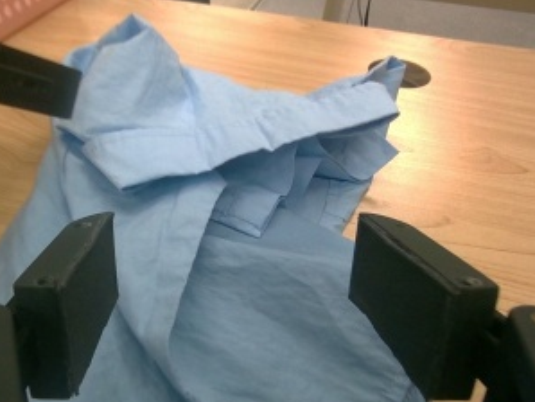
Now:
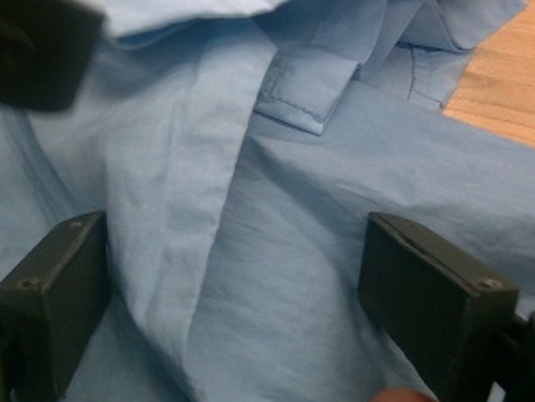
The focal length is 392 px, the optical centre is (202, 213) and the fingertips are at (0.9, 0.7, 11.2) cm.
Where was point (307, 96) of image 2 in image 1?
[250, 213]
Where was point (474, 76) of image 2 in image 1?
[373, 199]
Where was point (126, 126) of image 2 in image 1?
[134, 233]
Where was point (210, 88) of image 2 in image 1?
[184, 210]
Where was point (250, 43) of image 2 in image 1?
[209, 183]
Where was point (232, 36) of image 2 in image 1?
[198, 179]
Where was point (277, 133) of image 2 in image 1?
[231, 236]
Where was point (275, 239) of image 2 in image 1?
[226, 297]
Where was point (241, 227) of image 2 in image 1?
[204, 289]
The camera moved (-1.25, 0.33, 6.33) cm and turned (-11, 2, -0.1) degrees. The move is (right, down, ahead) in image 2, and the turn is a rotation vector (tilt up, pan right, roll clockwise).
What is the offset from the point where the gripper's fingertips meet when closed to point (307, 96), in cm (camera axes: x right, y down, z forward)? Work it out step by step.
Match in image 1: (250, 213)
Lens distortion: small
Without the rotation = (250, 213) rotated by (11, -2, 0.1) degrees = (237, 137)
Disparity in x = 237 − 307 = -70 px
Pixels from centre = 237 − 202 = 35 px
Depth = (focal length × move right − pixels from centre × move ahead) ÷ disparity = (392 × (-1.25) − 35 × 6.33) ÷ (-70) = (-490 − 221.55) ÷ (-70) = -711.55 ÷ (-70) = 10.2 cm
Right of the camera = (x − centre x) × depth ÷ focal length = (307 − 202) × 10.2 ÷ 392 = 2.7 cm
Down from the camera = (y − centre y) × depth ÷ focal length = (96 − 213) × 10.2 ÷ 392 = -3.0 cm
From the fingertips = (right, down, depth) − fingertips = (2.7, -3.0, 10.2) − (0.9, 0.7, 11.2) = (1.8, -3.7, -1.0) cm
Between the fingers? no
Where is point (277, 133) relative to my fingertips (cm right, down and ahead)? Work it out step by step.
Match in image 1: (231, 236)
Lens distortion: small
Without the rotation = (231, 236) rotated by (11, -2, 0.1) degrees = (217, 160)
Disparity in x = 217 − 277 = -60 px
Pixels from centre = 217 − 202 = 15 px
Depth = (focal length × move right − pixels from centre × move ahead) ÷ disparity = (392 × (-1.25) − 15 × 6.33) ÷ (-60) = (-490 − 94.95) ÷ (-60) = -584.95 ÷ (-60) = 9.7 cm
Right of the camera = (x − centre x) × depth ÷ focal length = (277 − 202) × 9.7 ÷ 392 = 1.9 cm
Down from the camera = (y − centre y) × depth ÷ focal length = (133 − 213) × 9.7 ÷ 392 = -2.0 cm
From the fingertips = (right, down, depth) − fingertips = (1.9, -2.0, 9.7) − (0.9, 0.7, 11.2) = (1.0, -2.7, -1.5) cm
Between the fingers? no
